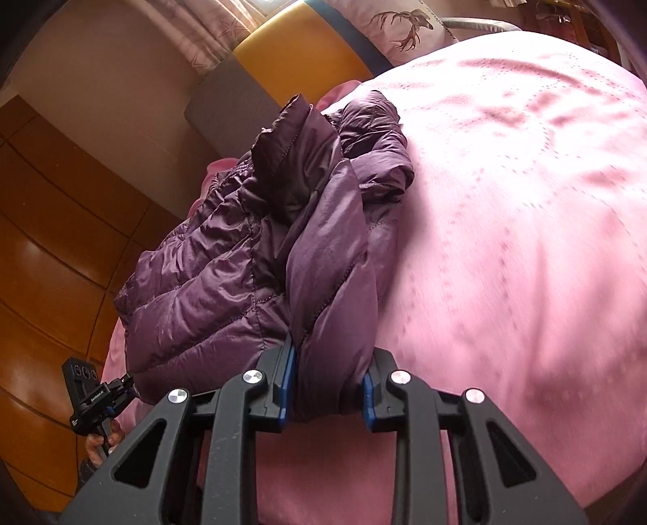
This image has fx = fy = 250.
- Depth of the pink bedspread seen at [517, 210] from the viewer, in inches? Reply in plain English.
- The distance from the camera to the pink bedspread seen at [517, 210] is 4.8 in.
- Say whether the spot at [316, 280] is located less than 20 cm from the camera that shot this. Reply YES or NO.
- YES
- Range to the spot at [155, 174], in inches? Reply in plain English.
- The spot at [155, 174] sits 53.5 in from the camera.
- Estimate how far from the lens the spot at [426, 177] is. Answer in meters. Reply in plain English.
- Looking through the camera, the spot at [426, 177] is about 0.182 m away.
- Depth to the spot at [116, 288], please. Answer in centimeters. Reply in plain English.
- The spot at [116, 288] sits 108.3 cm from the camera.
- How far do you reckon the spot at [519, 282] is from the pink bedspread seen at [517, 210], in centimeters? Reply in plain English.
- distance from the spot at [519, 282] to the pink bedspread seen at [517, 210] is roughly 5.0 cm
